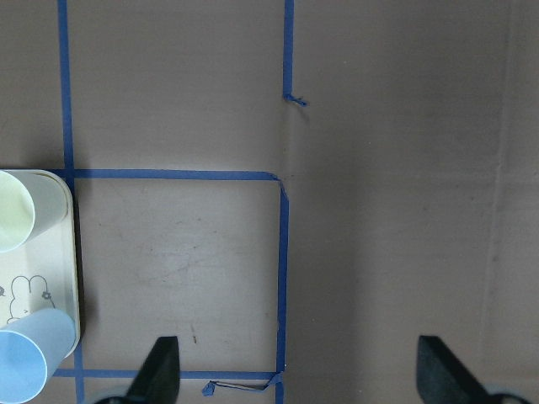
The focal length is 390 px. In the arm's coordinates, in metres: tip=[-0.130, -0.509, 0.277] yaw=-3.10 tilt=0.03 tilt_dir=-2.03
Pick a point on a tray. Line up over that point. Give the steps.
Tray: pixel (38, 271)
Going straight down, the gripper lands at: (280, 233)
Error right in the picture ≈ -0.279 m
Error up in the picture ≈ -0.037 m
Picture right, in the arm's axes = (cos(yaw), sin(yaw)) = (cos(-3.10), sin(-3.10)) = (-0.999, -0.042)
Picture up, in the arm's axes = (-sin(yaw), cos(yaw)) = (0.042, -0.999)
Move = error right · picture right + error up · picture up = -0.279 · (-0.999, -0.042) + (-0.037) · (0.042, -0.999) = (0.277, 0.049) m
Goal = tip + move = (-0.130, -0.509) + (0.277, 0.049) = (0.147, -0.460) m
Distance to move = √(0.277² + 0.049²) = 0.281 m
Lined up to begin with (within 0.02 m)? 0.281 ≥ 0.02, so no
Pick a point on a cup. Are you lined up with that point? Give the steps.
Cup: pixel (32, 195)
Going straight down, the gripper lands at: (280, 233)
Error right in the picture ≈ -0.230 m
Error up in the picture ≈ 0.054 m
Picture right, in the arm's axes = (cos(yaw), sin(yaw)) = (cos(-3.10), sin(-3.10)) = (-0.999, -0.042)
Picture up, in the arm's axes = (-sin(yaw), cos(yaw)) = (0.042, -0.999)
Move = error right · picture right + error up · picture up = -0.230 · (-0.999, -0.042) + 0.054 · (0.042, -0.999) = (0.232, -0.044) m
Goal = tip + move = (-0.130, -0.509) + (0.232, -0.044) = (0.102, -0.553) m
Distance to move = √(0.232² + (-0.044)²) = 0.236 m
Lined up (within 0.02 m)? 0.236 ≥ 0.02, so no
